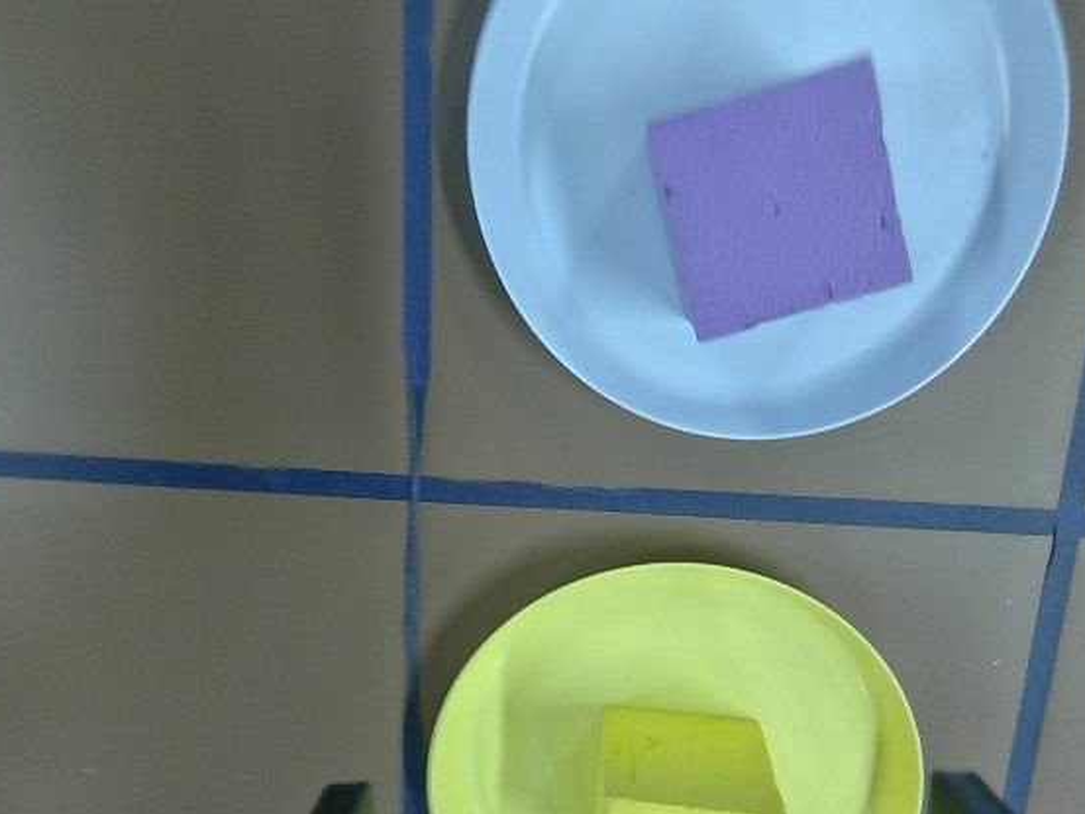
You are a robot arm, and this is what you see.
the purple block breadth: 65 mm
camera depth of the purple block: 265 mm
